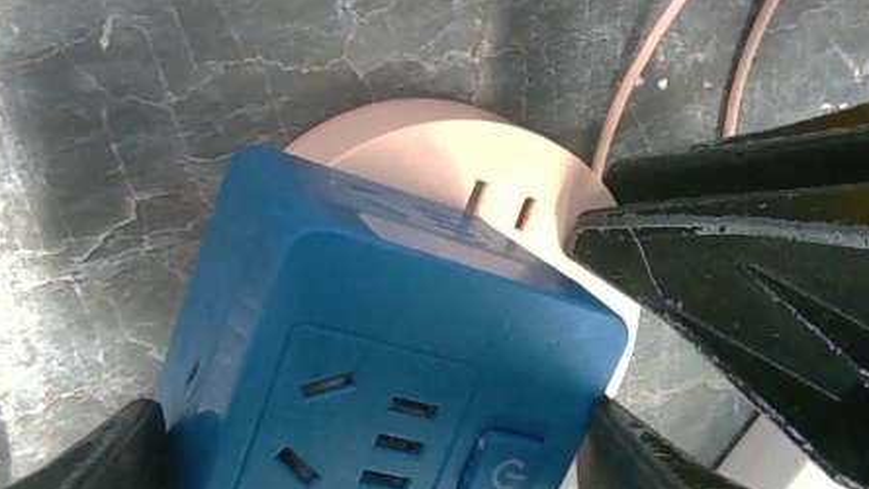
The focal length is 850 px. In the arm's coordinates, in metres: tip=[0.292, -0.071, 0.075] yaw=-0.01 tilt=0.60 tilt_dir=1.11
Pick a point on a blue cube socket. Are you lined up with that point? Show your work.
Blue cube socket: at (392, 362)
Where the gripper would land if lowered straight down: (373, 417)
Gap right in the image ≈ -0.003 m
Gap up in the image ≈ 0.020 m
Image right, in the arm's axes = (cos(yaw), sin(yaw)) = (cos(-0.01), sin(-0.01)) = (1.000, -0.010)
Image up, in the arm's axes = (-sin(yaw), cos(yaw)) = (0.010, 1.000)
Move = gap right · image right + gap up · image up = -0.003 · (1.000, -0.010) + 0.020 · (0.010, 1.000) = (-0.003, 0.020) m
Goal = tip + move = (0.292, -0.071) + (-0.003, 0.020) = (0.289, -0.051) m
Length of the move = √((-0.003)² + 0.020²) = 0.02022 m
Lined up (within 0.02 m)? 0.02022 ≥ 0.02, so no
